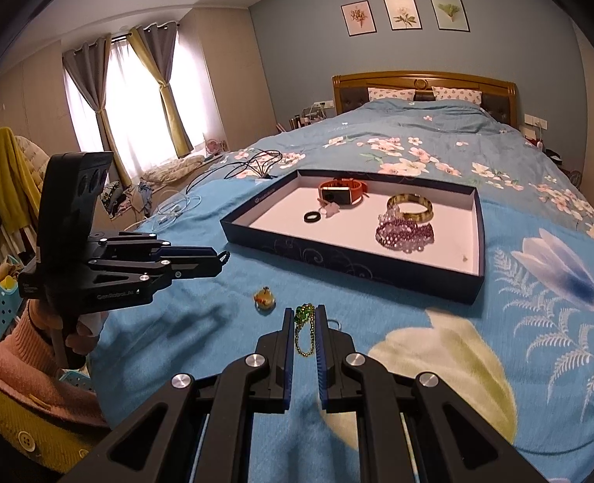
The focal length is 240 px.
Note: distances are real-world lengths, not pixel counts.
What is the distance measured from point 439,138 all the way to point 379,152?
526 mm

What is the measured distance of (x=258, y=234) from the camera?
0.27 m

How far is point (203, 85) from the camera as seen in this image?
2062mm

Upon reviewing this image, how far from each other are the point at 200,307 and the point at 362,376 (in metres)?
0.19

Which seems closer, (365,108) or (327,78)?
(365,108)

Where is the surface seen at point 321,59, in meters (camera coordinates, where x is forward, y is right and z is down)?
(2.013, 0.244, -1.959)

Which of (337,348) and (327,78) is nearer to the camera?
(337,348)

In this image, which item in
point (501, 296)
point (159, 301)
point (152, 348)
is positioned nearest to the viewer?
point (501, 296)

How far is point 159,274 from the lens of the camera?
0.15 m

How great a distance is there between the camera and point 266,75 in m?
2.49

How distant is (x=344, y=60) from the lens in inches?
74.54

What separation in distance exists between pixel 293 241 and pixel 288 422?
0.16 metres

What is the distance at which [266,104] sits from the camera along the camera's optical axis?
2.64 meters

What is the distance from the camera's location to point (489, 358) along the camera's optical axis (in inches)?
4.39

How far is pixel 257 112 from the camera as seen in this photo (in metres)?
2.58

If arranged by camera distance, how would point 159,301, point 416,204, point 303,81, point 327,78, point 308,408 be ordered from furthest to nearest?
1. point 303,81
2. point 327,78
3. point 416,204
4. point 159,301
5. point 308,408

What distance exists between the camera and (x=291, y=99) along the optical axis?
2.54m

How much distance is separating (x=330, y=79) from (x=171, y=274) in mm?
2667

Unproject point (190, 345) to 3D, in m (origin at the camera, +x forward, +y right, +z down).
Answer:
(0.182, -0.095, 0.091)

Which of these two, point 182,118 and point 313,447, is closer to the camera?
point 313,447

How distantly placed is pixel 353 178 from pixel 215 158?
2343 millimetres

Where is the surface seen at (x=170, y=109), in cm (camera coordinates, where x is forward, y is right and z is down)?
(201.5, -135.4, -143.6)

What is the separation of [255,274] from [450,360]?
19.9cm
